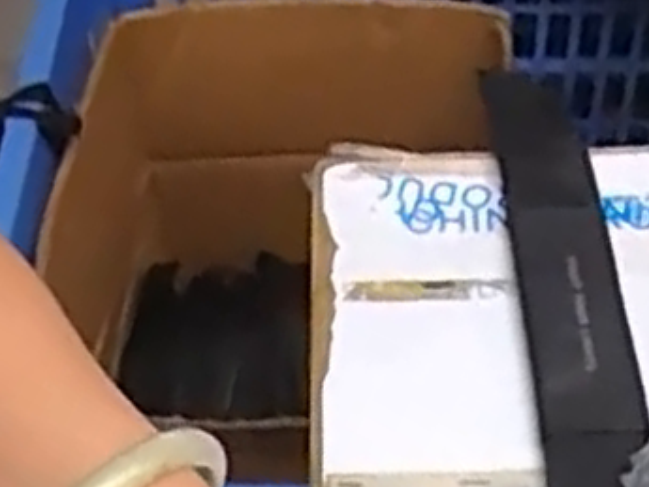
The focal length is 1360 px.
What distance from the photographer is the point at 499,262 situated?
0.524 meters

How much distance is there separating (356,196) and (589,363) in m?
0.126

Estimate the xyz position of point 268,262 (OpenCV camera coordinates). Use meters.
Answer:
(-0.049, 0.017, 1.194)

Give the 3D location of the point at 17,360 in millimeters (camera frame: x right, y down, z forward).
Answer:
(-79, 30, 351)

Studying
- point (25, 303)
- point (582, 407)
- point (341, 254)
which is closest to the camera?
point (25, 303)

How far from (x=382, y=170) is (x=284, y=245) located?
2.064ft

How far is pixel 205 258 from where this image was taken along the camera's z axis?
119.8 cm

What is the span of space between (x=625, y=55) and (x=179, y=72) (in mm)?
400

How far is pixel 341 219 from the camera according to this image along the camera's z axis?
54.8 cm

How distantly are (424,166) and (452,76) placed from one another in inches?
21.49

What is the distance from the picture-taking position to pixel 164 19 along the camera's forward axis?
3.740 feet

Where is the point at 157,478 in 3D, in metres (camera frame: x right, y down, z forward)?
(-0.040, 0.056, 0.325)

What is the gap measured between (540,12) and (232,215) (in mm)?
331

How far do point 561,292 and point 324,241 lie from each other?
0.095 metres

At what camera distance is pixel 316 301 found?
0.521m

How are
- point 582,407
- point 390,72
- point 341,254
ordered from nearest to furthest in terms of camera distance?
point 582,407 → point 341,254 → point 390,72

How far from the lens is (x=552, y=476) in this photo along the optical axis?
457 millimetres

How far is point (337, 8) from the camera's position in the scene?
110.5 centimetres

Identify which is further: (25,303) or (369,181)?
(369,181)

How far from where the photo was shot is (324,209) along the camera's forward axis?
1.792 feet

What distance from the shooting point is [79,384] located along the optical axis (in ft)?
1.154

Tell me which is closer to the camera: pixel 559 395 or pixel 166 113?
pixel 559 395

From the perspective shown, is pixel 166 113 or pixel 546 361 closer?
pixel 546 361
